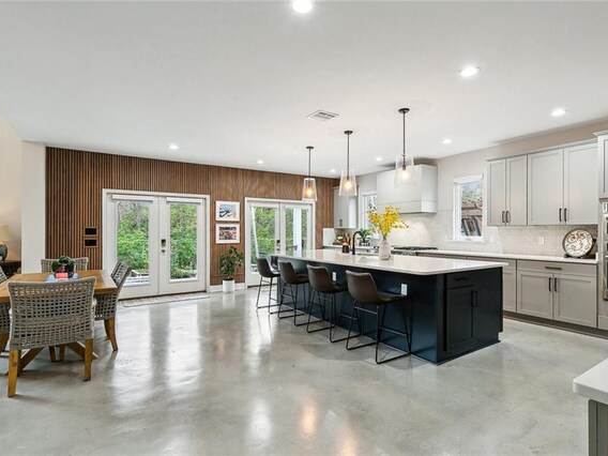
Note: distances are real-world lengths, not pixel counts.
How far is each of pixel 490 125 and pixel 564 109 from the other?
32.4 inches

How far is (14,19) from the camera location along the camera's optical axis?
92.9 inches

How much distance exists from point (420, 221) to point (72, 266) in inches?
233

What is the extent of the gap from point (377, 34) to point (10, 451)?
355 cm

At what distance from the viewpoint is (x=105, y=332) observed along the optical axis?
4551 mm

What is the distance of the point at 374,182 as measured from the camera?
836 centimetres

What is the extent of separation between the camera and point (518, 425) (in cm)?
234

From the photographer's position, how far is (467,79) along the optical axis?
10.6 ft

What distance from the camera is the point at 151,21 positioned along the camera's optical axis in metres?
2.37

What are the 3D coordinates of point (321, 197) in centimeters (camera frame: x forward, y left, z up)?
(910, -46, 79)

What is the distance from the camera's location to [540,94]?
3.60 m

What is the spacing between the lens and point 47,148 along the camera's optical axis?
5.89 metres

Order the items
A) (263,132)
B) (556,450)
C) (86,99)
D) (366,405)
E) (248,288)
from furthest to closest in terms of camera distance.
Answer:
(248,288) → (263,132) → (86,99) → (366,405) → (556,450)

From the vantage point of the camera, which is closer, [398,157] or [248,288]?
[398,157]

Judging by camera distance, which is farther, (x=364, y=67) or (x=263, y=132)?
(x=263, y=132)

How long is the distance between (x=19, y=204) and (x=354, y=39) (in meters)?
6.29

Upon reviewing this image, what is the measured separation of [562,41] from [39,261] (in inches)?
279

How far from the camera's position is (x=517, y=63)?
292 centimetres

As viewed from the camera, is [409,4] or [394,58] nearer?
[409,4]

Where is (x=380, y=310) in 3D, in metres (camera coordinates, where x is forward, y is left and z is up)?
(4.02, -0.87, -0.95)

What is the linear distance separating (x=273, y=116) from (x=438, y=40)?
220cm

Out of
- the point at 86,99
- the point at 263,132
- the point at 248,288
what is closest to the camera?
the point at 86,99

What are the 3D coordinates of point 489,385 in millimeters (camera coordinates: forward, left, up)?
(2936, -1555, -1321)
